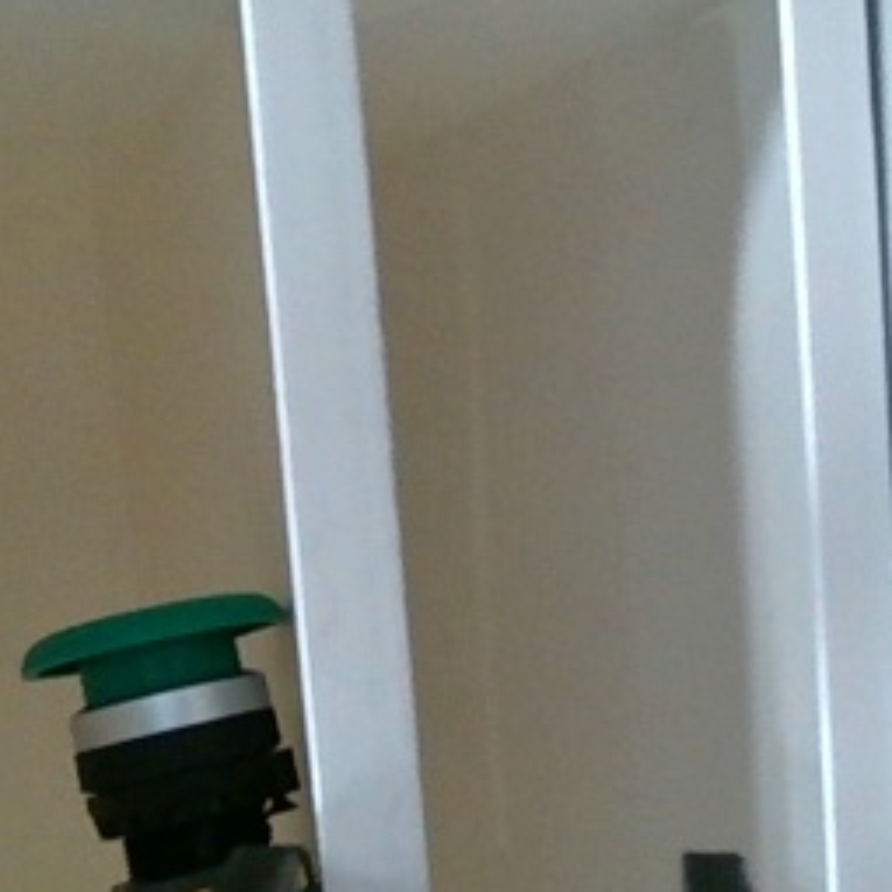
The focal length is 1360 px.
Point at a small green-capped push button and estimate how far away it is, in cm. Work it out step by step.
Pixel: (173, 645)
Opposite edges: (146, 610), (166, 692)
Size in the image = √((166 - 146)² + (692 - 610)²) = 84 px
Physical size ≈ 1.2 cm
Depth = focal length × physical size / size in the image = 1360 × 1.2 / 84 = 19.4 cm
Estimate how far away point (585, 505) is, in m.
0.235
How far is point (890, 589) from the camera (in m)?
0.173
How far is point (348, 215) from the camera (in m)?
0.141
